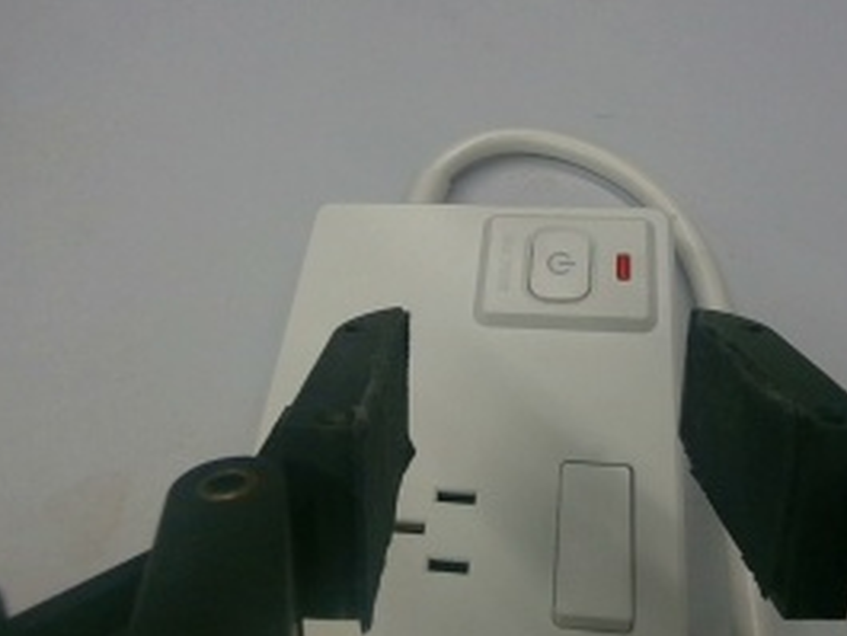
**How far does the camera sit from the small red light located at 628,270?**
About 15.1 centimeters

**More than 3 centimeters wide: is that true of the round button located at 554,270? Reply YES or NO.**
NO

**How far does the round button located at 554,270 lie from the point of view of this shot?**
About 15.3 centimeters

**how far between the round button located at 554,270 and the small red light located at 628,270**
About 1.6 centimeters

